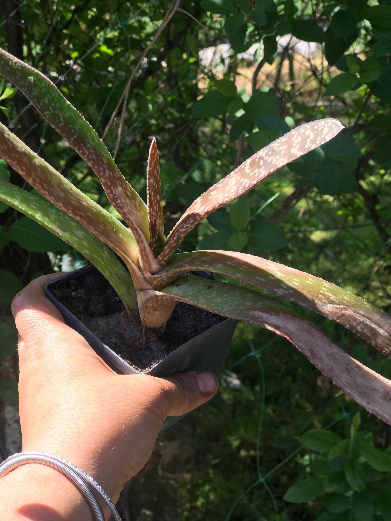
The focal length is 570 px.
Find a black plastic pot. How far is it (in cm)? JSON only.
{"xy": [174, 361], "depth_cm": 31.6}
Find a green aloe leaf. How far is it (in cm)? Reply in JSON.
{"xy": [249, 175], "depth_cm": 27.1}
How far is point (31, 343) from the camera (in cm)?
30.6
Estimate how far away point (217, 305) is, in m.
0.282
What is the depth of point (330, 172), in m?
0.400
